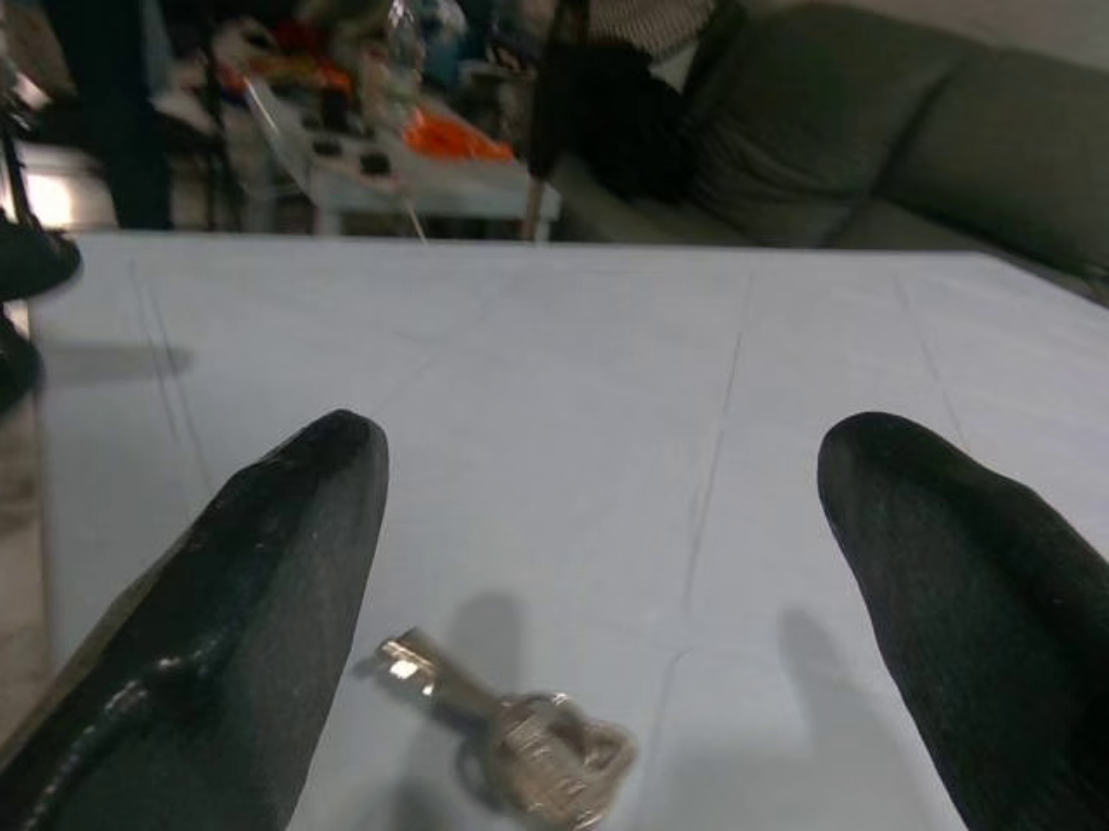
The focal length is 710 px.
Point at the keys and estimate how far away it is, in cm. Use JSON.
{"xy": [522, 741], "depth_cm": 14.9}
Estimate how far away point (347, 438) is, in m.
0.091
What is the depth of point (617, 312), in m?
0.353
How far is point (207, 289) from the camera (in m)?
0.271
